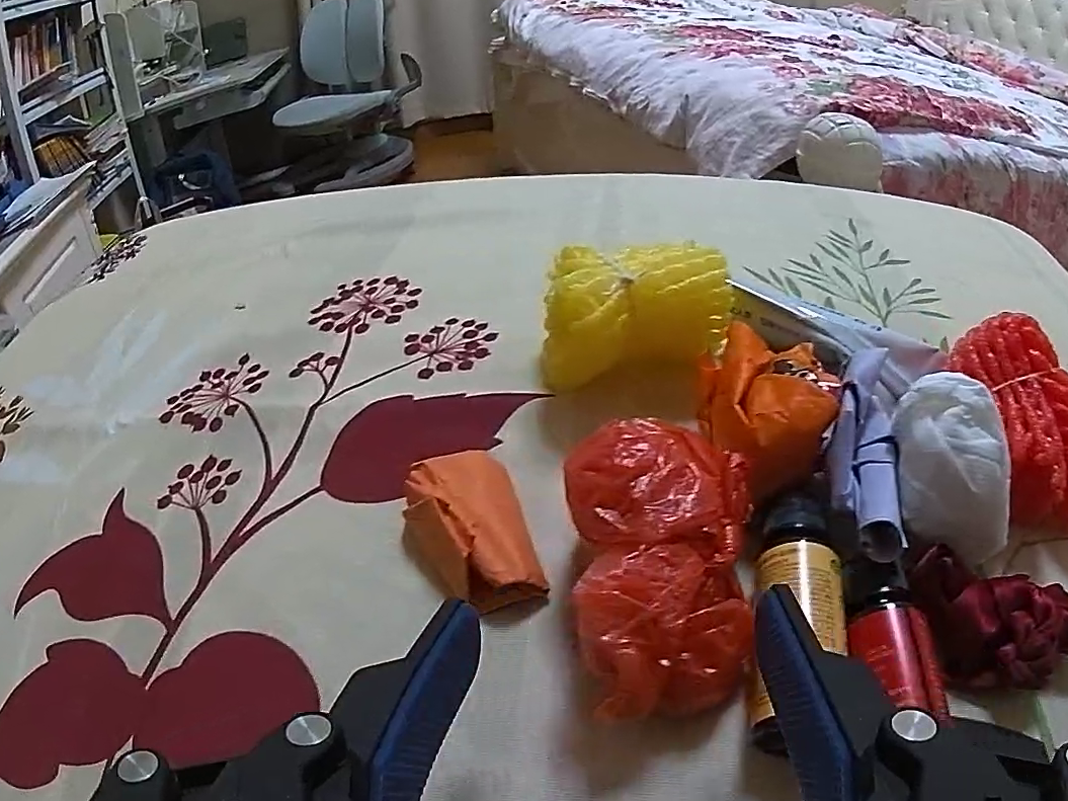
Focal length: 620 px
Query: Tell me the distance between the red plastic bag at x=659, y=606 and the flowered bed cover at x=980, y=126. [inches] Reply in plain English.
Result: The distance of the red plastic bag at x=659, y=606 from the flowered bed cover at x=980, y=126 is about 35.1 in.
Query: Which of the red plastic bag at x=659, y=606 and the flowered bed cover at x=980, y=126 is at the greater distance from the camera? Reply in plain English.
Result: From the camera's viewpoint, the farther of the red plastic bag at x=659, y=606 and the flowered bed cover at x=980, y=126 is the flowered bed cover.
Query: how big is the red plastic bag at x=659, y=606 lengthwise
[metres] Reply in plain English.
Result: At its longest, the red plastic bag at x=659, y=606 measures roughly 0.070 m.
